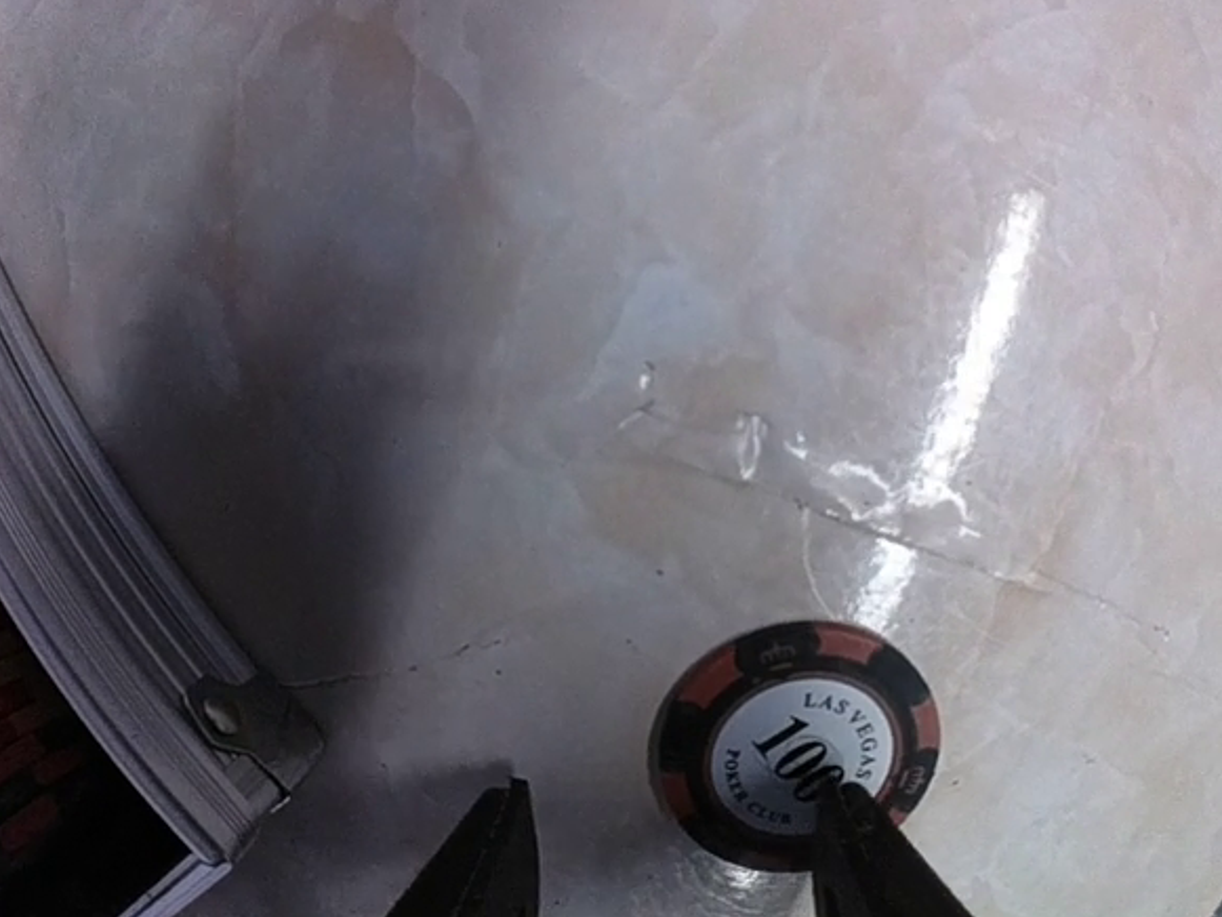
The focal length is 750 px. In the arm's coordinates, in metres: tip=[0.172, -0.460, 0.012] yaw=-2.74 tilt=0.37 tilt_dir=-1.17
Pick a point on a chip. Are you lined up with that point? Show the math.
Chip: pixel (796, 707)
Where the gripper would land: (673, 805)
Gap right in the picture ≈ 0.017 m
Gap up in the picture ≈ 0.015 m
Picture right, in the arm's axes = (cos(yaw), sin(yaw)) = (cos(-2.74), sin(-2.74)) = (-0.920, -0.391)
Picture up, in the arm's axes = (-sin(yaw), cos(yaw)) = (0.391, -0.920)
Move = gap right × picture right + gap up × picture up = 0.017 × (-0.920, -0.391) + 0.015 × (0.391, -0.920) = (-0.010, -0.020) m
New position = tip + move = (0.172, -0.460) + (-0.010, -0.020) = (0.162, -0.480) m
Length of the move = √((-0.010)² + (-0.020)²) = 0.022 m
Lined up (within 0.02 m)? 0.022 ≥ 0.02, so no
